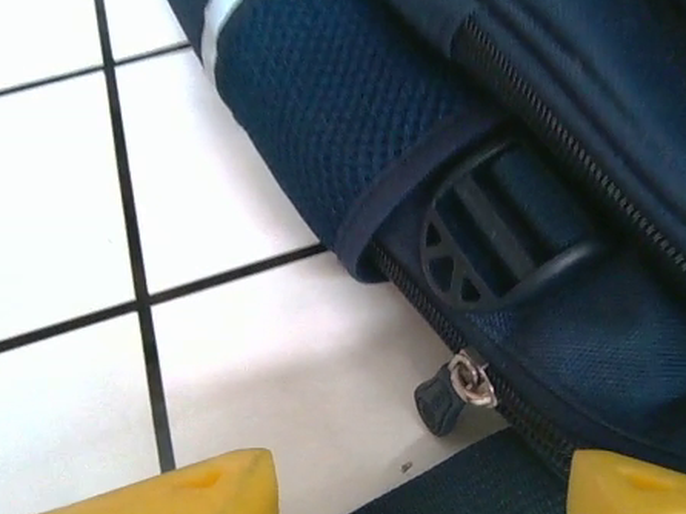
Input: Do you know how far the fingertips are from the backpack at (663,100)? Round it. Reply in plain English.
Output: The fingertips are 3 inches from the backpack at (663,100).
